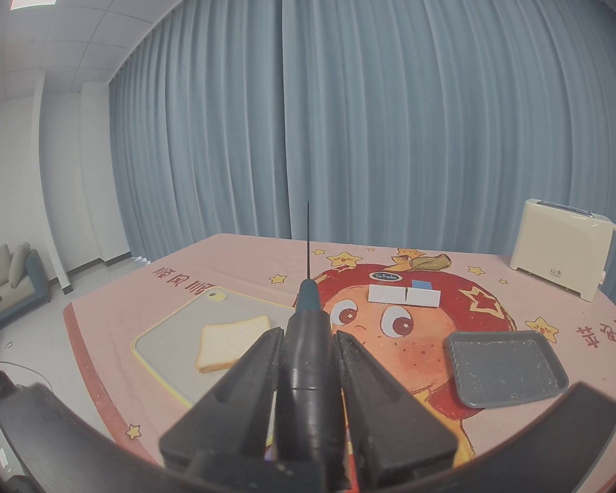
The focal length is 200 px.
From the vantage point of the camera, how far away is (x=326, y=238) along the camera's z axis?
3.595 feet

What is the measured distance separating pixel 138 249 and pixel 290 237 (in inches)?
101.52

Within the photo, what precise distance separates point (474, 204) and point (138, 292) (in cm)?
126.5

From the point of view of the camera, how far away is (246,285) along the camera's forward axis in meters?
0.38

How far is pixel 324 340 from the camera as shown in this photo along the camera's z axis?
0.253ft

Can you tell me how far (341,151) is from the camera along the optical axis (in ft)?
3.07

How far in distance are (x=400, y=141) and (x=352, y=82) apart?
38.4cm

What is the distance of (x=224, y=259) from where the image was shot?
50.4 centimetres

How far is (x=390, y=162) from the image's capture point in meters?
0.83

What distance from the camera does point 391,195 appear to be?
0.89 m

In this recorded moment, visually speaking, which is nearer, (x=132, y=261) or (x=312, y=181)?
(x=312, y=181)

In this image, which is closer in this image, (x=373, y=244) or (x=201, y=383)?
(x=201, y=383)

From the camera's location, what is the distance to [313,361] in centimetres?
6.9

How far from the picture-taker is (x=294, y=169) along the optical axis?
39.30 inches

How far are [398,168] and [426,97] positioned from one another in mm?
368

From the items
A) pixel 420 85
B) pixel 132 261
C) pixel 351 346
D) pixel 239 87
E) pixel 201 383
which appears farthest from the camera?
pixel 132 261

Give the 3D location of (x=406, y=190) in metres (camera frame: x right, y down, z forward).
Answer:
(0.467, -0.260, 0.848)

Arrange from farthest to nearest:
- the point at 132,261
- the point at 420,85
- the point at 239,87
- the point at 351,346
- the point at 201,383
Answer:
the point at 132,261 > the point at 239,87 > the point at 420,85 > the point at 201,383 > the point at 351,346

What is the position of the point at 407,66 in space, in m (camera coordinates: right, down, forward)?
(0.459, -0.820, 0.621)

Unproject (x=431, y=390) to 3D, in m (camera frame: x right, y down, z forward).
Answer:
(0.126, 0.152, 0.157)

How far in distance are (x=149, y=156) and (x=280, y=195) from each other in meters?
1.65

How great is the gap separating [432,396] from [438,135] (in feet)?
3.16

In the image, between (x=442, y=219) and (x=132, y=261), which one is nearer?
(x=442, y=219)
